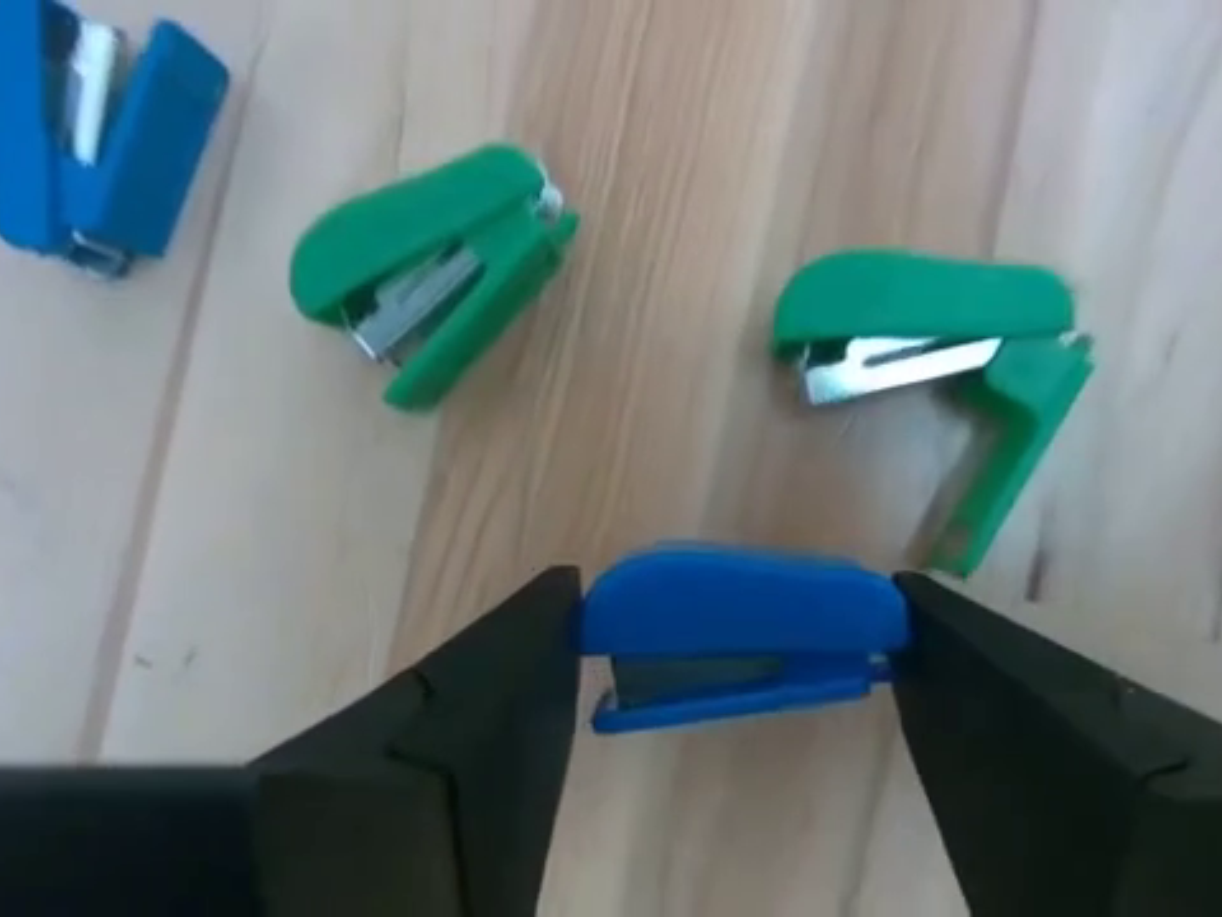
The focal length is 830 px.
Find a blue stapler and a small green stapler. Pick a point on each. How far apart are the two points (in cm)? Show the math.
Blue stapler: pixel (92, 126), depth ≈ 12.1 cm
Small green stapler: pixel (428, 258), depth ≈ 11.6 cm
Difference across the image ≈ 5.6 cm
Depth difference = 12.1 - 11.6 = 0.5 cm
Straight-line distance = √(difference across the image² + depth difference²) = √(5.6² + 0.5²) = 5.6 cm
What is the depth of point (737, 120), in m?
0.127
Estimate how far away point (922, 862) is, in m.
0.121
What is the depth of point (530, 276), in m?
0.121
